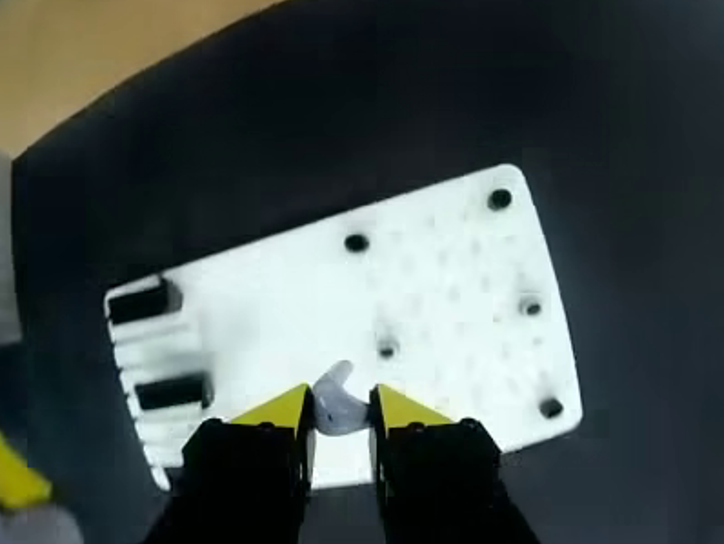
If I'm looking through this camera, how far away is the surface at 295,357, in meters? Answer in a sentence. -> Looking through the camera, the surface at 295,357 is about 0.220 m away.
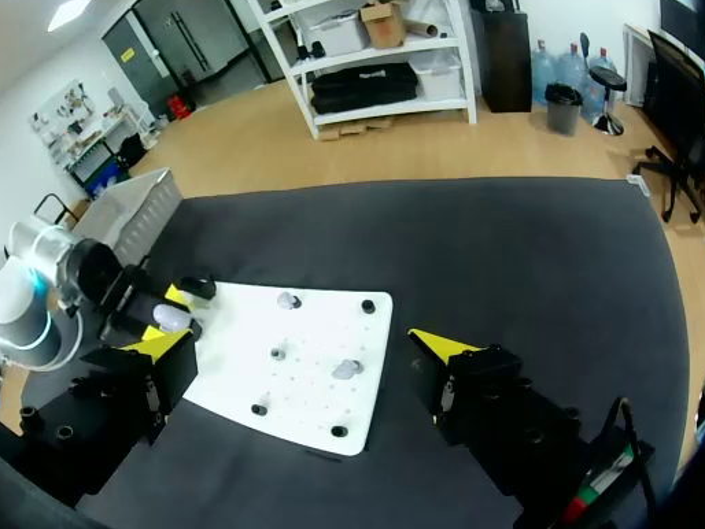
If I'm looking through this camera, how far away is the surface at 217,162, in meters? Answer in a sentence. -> Looking through the camera, the surface at 217,162 is about 2.240 m away.
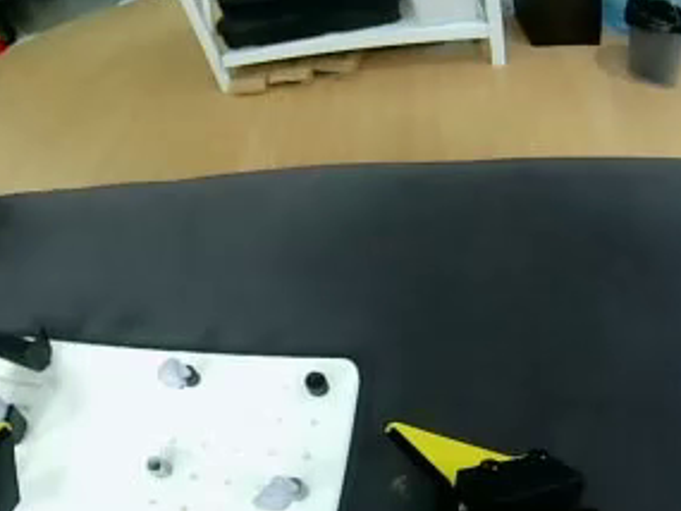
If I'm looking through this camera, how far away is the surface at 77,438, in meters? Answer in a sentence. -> Looking through the camera, the surface at 77,438 is about 0.278 m away.
